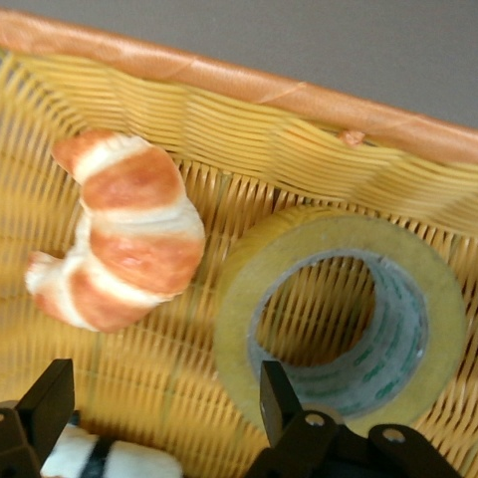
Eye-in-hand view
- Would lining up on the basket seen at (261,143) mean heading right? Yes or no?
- yes
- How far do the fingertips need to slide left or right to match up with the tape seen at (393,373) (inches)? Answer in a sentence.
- Compared with the fingertips, the tape seen at (393,373) sits off to the side by 4.3 inches right.
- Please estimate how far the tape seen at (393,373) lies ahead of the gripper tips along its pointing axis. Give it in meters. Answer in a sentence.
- The tape seen at (393,373) lies ahead of the gripper tips, along the gripper axis, by 0.022 meters.
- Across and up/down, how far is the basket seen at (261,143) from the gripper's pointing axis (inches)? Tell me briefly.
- Move 1.7 inches right and 4.2 inches up.
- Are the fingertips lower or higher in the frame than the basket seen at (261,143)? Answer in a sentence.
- The fingertips are lower in the frame.
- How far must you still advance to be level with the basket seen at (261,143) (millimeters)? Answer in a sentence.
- Measured along the approach axis, the fingertips are short of the basket seen at (261,143) by 23 millimeters.
